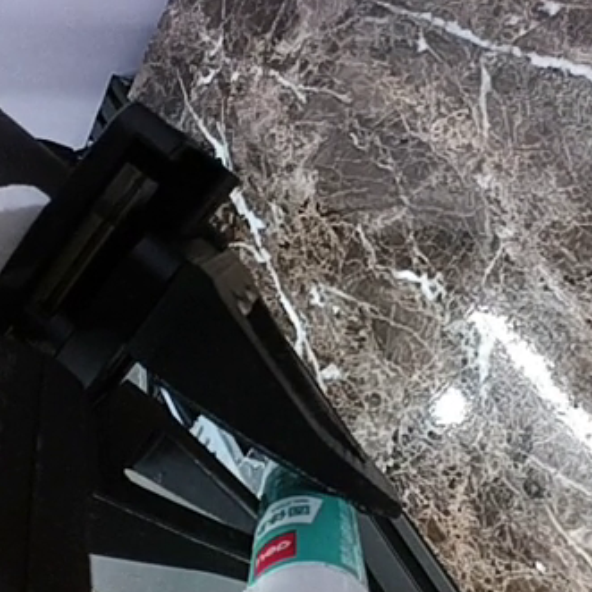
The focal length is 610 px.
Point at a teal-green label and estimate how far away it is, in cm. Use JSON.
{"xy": [308, 524], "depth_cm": 11.5}
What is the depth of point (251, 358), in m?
0.115
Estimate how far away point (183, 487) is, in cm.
15.8
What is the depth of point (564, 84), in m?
0.219
